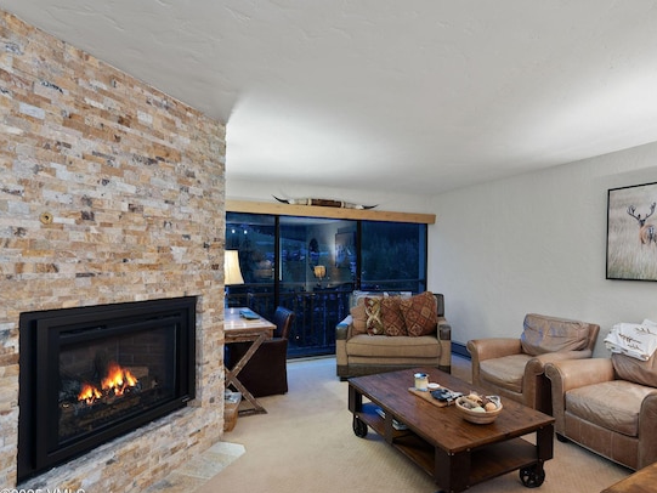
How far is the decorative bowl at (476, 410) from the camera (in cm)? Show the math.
Endpoints: (455, 407), (503, 407)
Real size ≈ 28.1 cm
Apparent size = 503 − 455 = 48 px
Focal length ≈ 390 px
Depth = focal length × real size / apparent size = 390 × 28.1 / 48 = 228.3 cm
